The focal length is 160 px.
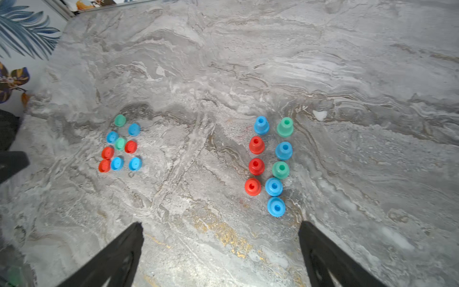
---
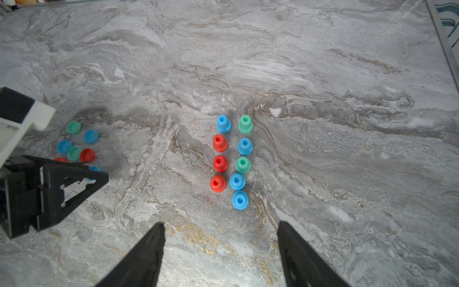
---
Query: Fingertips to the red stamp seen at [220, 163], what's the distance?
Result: about 154 mm
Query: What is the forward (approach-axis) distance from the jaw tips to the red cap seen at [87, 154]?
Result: about 202 mm
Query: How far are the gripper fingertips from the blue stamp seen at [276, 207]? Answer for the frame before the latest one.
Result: about 155 mm
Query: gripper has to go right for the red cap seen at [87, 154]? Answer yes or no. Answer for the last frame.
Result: no
